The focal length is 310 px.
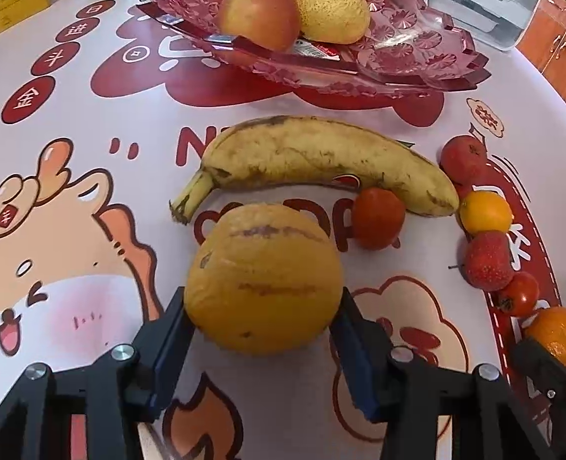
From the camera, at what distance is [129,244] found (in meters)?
0.139

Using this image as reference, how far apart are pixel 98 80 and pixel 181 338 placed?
0.221 m

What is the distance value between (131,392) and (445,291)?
0.158 metres

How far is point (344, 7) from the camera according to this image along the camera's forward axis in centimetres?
20.5

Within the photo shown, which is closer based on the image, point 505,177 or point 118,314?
point 118,314

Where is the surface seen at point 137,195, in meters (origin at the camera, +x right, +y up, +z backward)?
(-0.078, 0.018, -0.153)

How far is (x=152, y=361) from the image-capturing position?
0.240 feet

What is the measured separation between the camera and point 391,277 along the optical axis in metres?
0.154

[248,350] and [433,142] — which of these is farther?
[433,142]

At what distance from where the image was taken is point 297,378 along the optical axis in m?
0.123

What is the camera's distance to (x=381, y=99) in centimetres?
22.8

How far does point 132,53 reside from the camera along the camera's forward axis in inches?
8.57

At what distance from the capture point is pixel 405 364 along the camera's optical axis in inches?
2.93

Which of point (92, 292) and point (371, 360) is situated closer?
point (371, 360)

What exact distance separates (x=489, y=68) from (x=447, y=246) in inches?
14.63

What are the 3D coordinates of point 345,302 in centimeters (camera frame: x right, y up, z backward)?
(2.2, -2.5, -10.5)

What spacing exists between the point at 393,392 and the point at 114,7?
0.453m

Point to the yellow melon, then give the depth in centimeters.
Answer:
(263, 276), 8.3 centimeters
